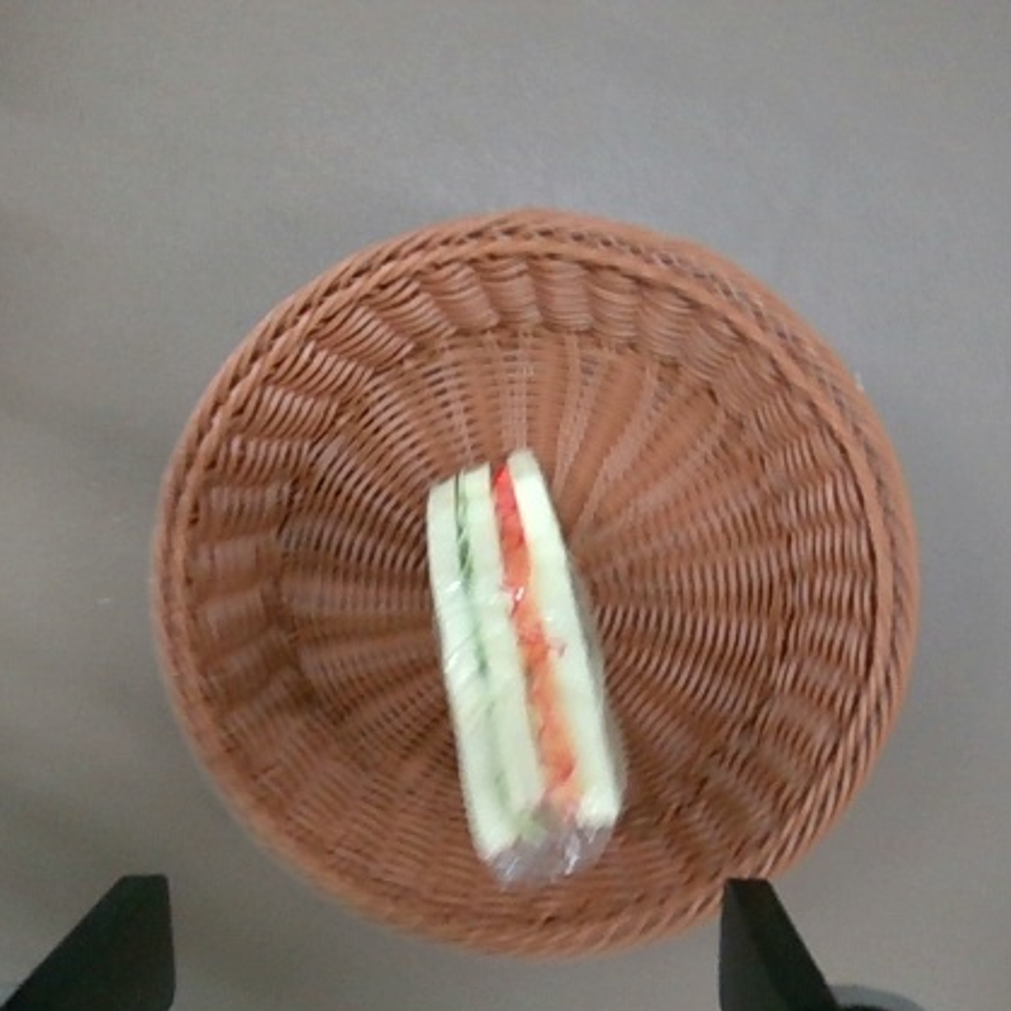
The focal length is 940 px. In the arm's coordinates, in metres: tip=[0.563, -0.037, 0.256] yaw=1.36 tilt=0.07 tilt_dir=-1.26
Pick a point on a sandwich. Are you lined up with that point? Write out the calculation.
Sandwich: at (522, 676)
Going straight down, the gripper lands at: (512, 652)
Offset right in the picture ≈ 0.004 m
Offset up in the picture ≈ -0.007 m
Picture right, in the arm's axes = (cos(yaw), sin(yaw)) = (cos(1.36), sin(1.36)) = (0.209, 0.978)
Picture up, in the arm's axes = (-sin(yaw), cos(yaw)) = (-0.978, 0.209)
Move = offset right * picture right + offset up * picture up = 0.004 * (0.209, 0.978) + (-0.007) * (-0.978, 0.209) = (0.008, 0.002) m
New position = tip + move = (0.563, -0.037) + (0.008, 0.002) = (0.571, -0.035) m
Length of the move = sqrt(0.008^2 + 0.002^2) = 0.008 m
Lined up (within 0.02 m)? 0.008 < 0.02, so yes
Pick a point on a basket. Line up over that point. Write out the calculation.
Basket: at (276, 725)
Going straight down, the gripper lands at: (512, 652)
Offset right in the picture ≈ -0.107 m
Offset up in the picture ≈ -0.051 m
Picture right, in the arm's axes = (cos(yaw), sin(yaw)) = (cos(1.36), sin(1.36)) = (0.209, 0.978)
Picture up, in the arm's axes = (-sin(yaw), cos(yaw)) = (-0.978, 0.209)
Move = offset right * picture right + offset up * picture up = -0.107 * (0.209, 0.978) + (-0.051) * (-0.978, 0.209) = (0.028, -0.115) m
New position = tip + move = (0.563, -0.037) + (0.028, -0.115) = (0.591, -0.152) m
Length of the move = sqrt(0.028^2 + (-0.115)^2) = 0.118 m
Lined up before the move (within 0.02 m)? 0.118 >= 0.02, so no
